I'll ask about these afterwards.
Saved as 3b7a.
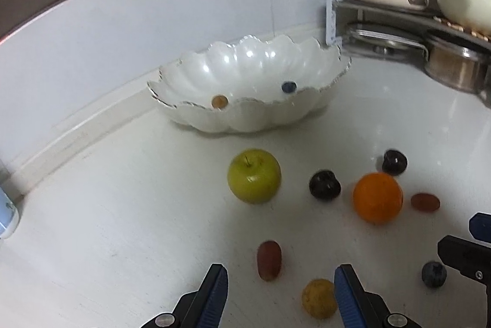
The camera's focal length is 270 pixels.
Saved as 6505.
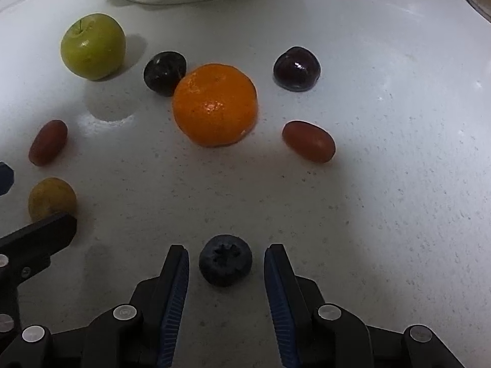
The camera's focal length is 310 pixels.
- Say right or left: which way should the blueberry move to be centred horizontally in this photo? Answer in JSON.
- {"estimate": "right"}
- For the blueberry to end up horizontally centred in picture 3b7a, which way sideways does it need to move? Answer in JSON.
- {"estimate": "left"}
